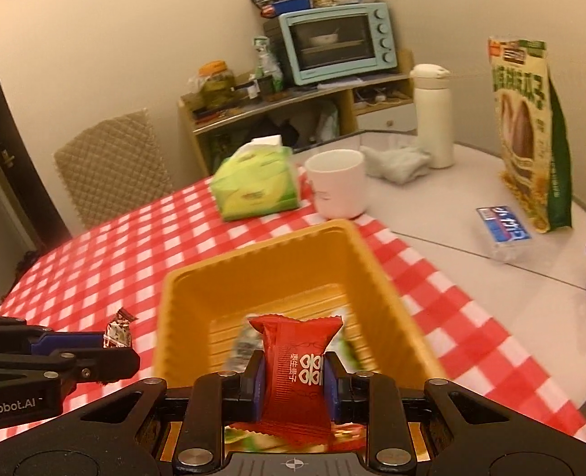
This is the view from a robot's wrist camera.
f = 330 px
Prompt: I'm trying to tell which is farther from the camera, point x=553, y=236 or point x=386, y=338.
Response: Measured from the camera, the farther of point x=553, y=236 and point x=386, y=338 is point x=553, y=236.

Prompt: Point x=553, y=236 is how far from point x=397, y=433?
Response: Taking depth into account, point x=397, y=433 and point x=553, y=236 are 17.8 inches apart.

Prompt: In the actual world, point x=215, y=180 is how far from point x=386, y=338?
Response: In the real scene, point x=215, y=180 and point x=386, y=338 are separated by 15.3 inches, point to point.

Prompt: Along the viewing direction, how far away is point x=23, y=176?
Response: Measured from the camera, point x=23, y=176 is 95.0 inches away.

